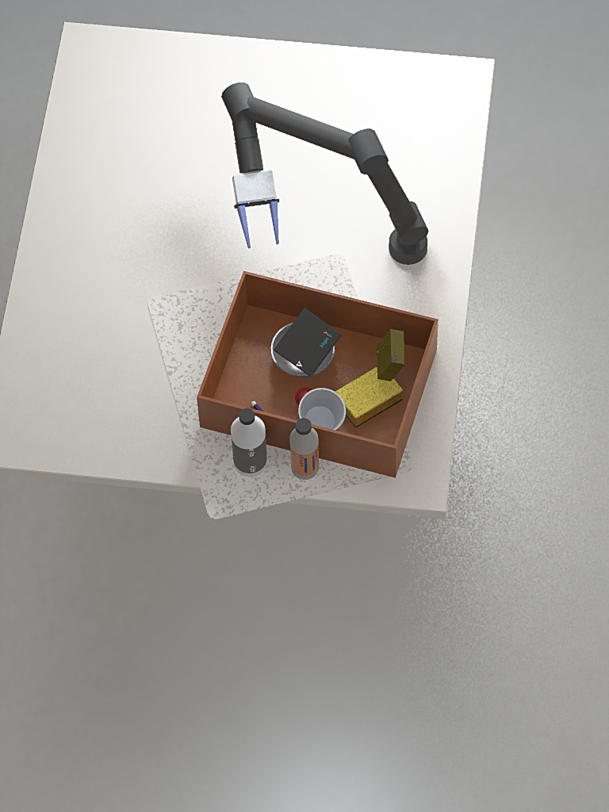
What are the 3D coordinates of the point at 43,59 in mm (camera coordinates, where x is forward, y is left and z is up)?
(6748, 652, 866)

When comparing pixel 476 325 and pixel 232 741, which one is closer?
pixel 232 741

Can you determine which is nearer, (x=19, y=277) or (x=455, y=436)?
(x=19, y=277)

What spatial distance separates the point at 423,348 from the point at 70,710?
1186 mm

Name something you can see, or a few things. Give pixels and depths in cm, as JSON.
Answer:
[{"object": "sponge", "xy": [369, 396], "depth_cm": 529.6}]

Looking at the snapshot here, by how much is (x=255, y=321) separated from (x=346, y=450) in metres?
0.379

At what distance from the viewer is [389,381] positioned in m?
5.311

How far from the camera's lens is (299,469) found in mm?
5225

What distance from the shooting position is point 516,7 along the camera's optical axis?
6.800m

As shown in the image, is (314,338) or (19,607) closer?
(314,338)

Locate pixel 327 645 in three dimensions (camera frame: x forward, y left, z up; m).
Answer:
(5.952, -0.052, -0.526)

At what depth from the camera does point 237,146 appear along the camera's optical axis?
5.305 metres

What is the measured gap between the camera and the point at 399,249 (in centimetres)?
547.3

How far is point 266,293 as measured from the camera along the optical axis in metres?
5.388

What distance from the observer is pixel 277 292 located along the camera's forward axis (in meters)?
5.373

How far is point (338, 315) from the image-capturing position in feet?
17.657

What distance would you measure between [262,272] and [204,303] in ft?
0.449

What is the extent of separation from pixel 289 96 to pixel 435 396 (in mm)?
788
